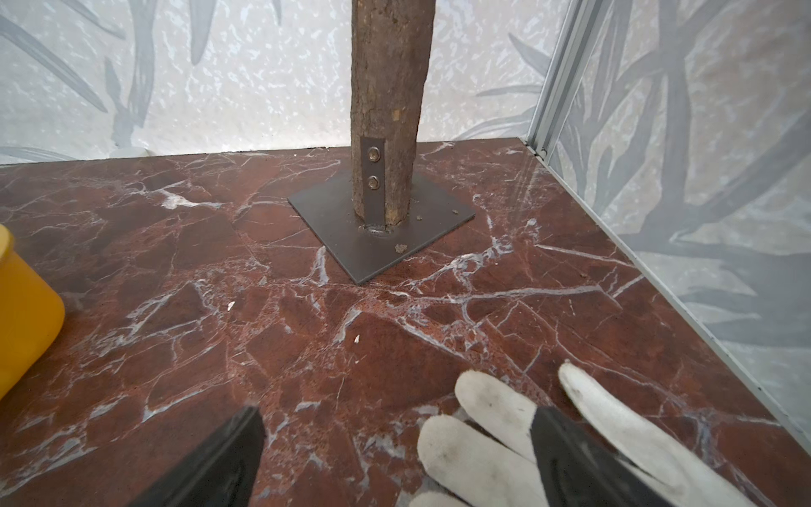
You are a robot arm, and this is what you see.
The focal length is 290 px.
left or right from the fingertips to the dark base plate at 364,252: Left.
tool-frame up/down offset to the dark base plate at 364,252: Down by 2.4 centimeters.
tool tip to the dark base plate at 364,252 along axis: 16.7 centimeters.
